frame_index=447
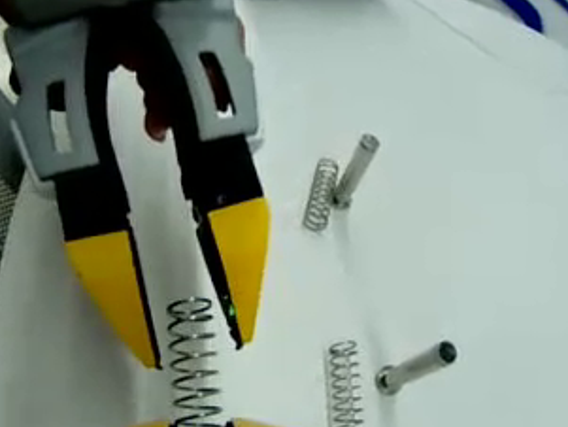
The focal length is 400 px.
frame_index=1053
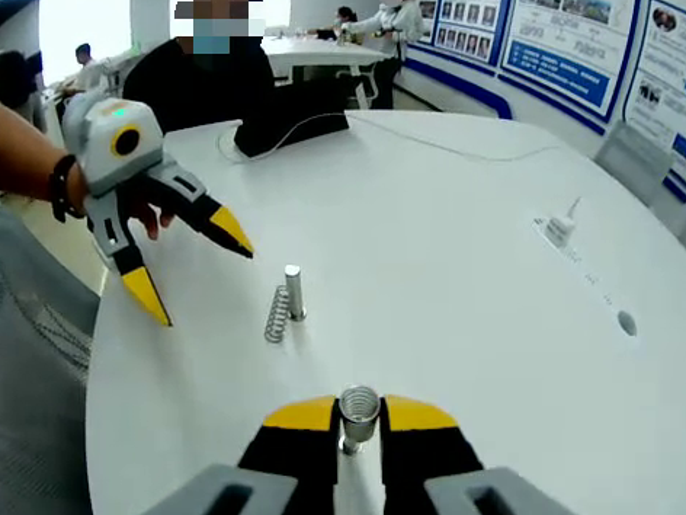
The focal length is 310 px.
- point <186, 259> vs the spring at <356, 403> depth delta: 18.3 cm
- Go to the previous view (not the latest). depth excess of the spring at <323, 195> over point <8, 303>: 8.4 cm
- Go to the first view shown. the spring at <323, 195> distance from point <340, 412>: 13.4 cm
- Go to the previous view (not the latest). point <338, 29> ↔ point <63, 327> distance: 41.3 cm
